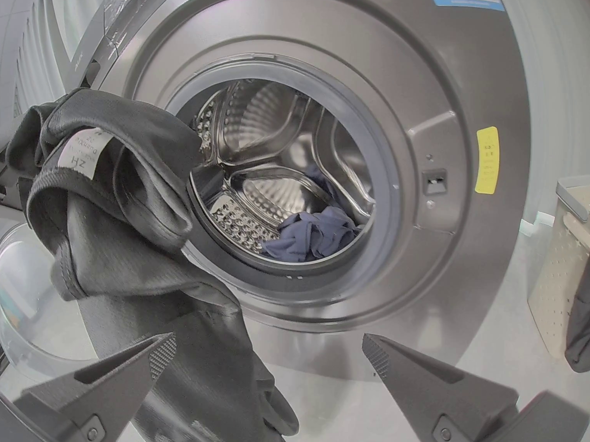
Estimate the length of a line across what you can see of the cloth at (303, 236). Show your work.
Physical size ≈ 18.3 cm
Edges: (262, 247), (354, 224)
Size in pixels = sqrt((354 - 262)^2 + (247 - 224)^2) = 95 px
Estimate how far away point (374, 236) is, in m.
0.188
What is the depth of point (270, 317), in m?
0.350
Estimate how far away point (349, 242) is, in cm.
30.9
